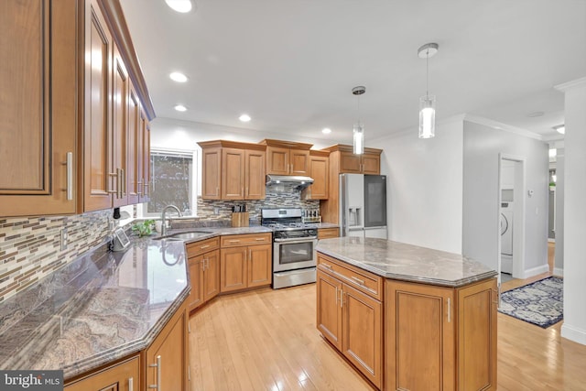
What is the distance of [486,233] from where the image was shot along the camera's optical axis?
3.49 meters

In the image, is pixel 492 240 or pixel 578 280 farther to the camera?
pixel 492 240

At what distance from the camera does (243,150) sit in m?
3.68

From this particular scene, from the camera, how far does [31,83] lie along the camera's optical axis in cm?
72

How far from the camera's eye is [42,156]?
74 cm

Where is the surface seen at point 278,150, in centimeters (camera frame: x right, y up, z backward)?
(-23, 74, -390)

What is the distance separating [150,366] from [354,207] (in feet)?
11.7

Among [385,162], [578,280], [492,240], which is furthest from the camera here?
[385,162]

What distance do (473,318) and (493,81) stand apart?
2.27 meters

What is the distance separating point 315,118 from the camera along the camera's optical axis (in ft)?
11.6

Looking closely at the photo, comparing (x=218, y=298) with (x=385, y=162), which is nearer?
(x=218, y=298)

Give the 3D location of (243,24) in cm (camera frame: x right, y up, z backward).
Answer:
(-34, 116, -160)

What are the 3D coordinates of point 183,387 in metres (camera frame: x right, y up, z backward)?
(-0.58, -1.03, -1.27)

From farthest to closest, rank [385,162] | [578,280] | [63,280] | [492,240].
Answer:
[385,162], [492,240], [578,280], [63,280]

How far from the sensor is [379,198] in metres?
4.39

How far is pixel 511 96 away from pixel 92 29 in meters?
3.74

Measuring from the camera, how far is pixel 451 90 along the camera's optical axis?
2.57 metres

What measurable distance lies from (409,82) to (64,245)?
3.09 meters

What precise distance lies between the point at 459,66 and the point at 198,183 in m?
3.52

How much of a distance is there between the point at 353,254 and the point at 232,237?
190 cm

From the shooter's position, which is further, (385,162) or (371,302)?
(385,162)

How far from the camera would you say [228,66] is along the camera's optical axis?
2.12m

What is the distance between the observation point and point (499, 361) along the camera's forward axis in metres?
2.02
